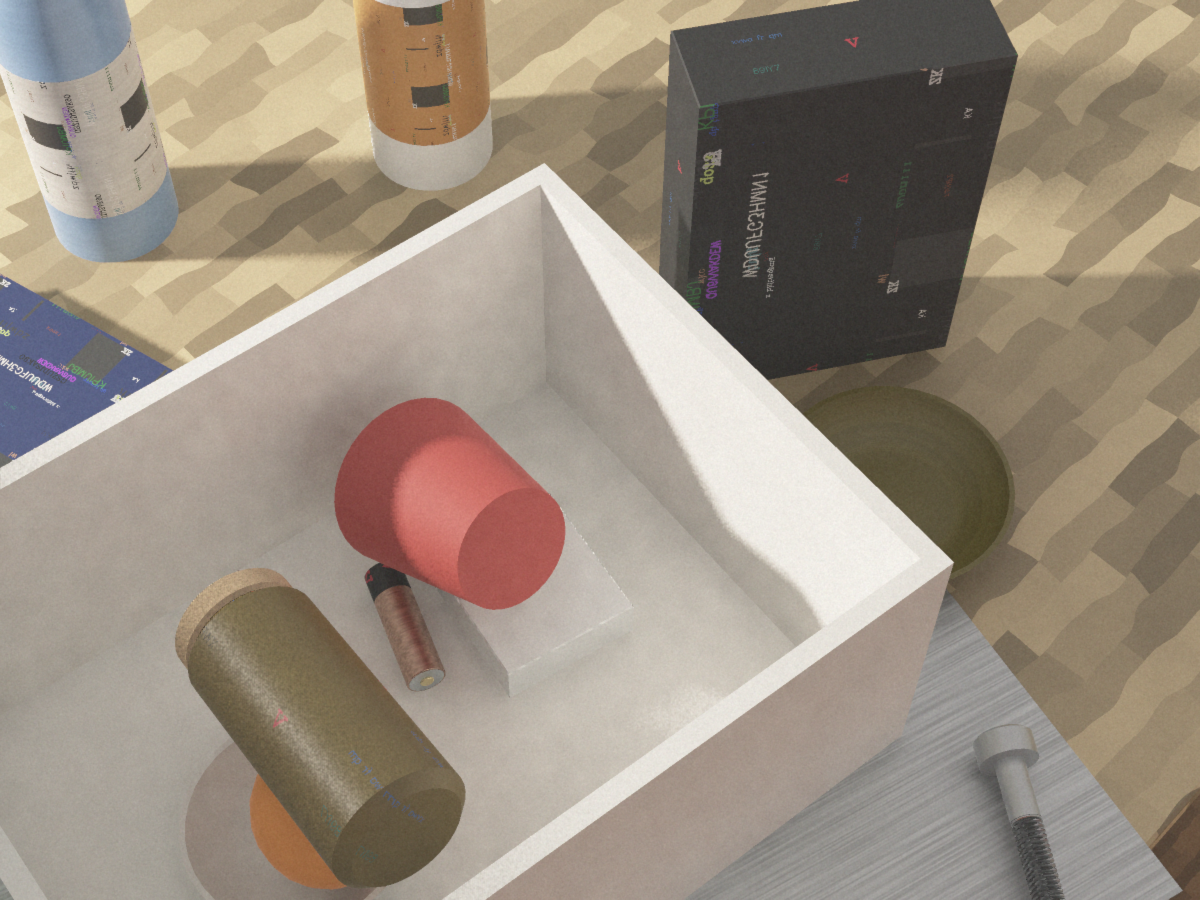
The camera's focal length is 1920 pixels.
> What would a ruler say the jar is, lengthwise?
16.2 cm.
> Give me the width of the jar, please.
6.4 cm.
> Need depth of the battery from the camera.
98.8 cm.
